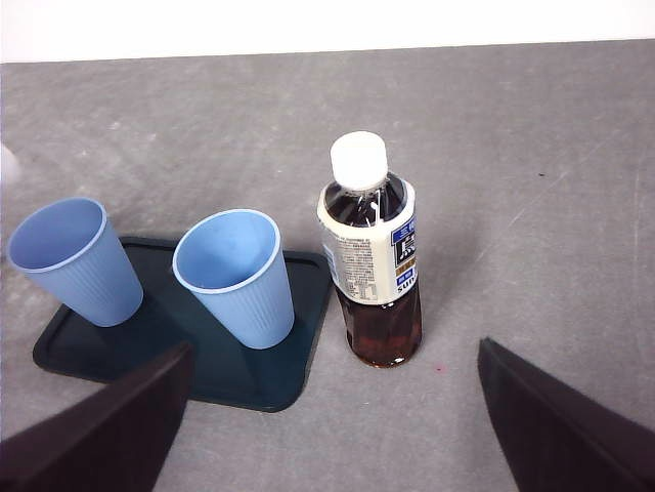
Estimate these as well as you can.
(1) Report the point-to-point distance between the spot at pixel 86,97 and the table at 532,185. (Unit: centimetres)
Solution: 67.8cm
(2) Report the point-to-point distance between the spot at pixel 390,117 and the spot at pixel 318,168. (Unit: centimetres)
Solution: 12.8cm
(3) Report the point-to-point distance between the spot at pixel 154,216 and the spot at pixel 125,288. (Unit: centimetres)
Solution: 13.8cm
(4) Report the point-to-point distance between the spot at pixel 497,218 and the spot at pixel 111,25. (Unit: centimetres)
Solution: 69.9cm
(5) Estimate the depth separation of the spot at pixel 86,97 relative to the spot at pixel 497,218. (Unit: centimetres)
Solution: 27.0cm
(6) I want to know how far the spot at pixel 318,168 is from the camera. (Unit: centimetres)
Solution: 55.9cm
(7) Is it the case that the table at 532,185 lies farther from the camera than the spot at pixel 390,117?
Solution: no
